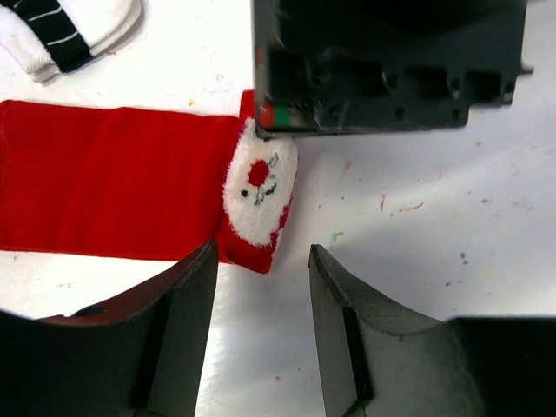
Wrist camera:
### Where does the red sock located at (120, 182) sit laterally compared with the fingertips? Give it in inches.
Roughly 3.0 in to the left for the red sock located at (120, 182).

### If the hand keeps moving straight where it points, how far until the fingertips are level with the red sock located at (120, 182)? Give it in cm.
4.0 cm in the pointing direction.

